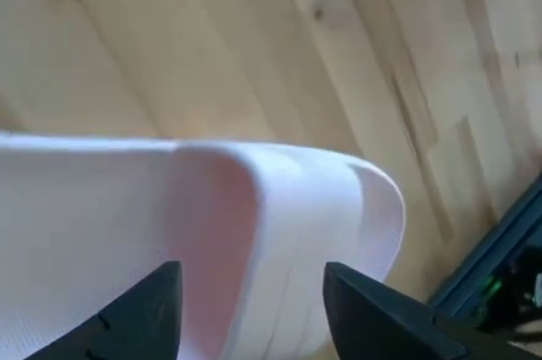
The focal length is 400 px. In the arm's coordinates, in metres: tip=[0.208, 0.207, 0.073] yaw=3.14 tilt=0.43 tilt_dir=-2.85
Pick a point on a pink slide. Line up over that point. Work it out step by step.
Pink slide: pixel (0, 228)
Spot straight below the gripper: (179, 216)
Offset right in the image ~ -0.070 m
Offset up in the image ~ 0.001 m
Image right, in the arm's axes = (cos(yaw), sin(yaw)) = (cos(3.14), sin(3.14)) = (-1.000, 0.002)
Image up, in the arm's axes = (-sin(yaw), cos(yaw)) = (-0.002, -1.000)
Move = offset right * image right + offset up * image up = -0.070 * (-1.000, 0.002) + 0.001 * (-0.002, -1.000) = (0.070, -0.001) m
New position = tip + move = (0.208, 0.207) + (0.070, -0.001) = (0.278, 0.206) m
Distance to move = sqrt(0.070**2 + (-0.001)**2) = 0.070 m
Lined up already (within 0.02 m)? 0.070 >= 0.02, so no
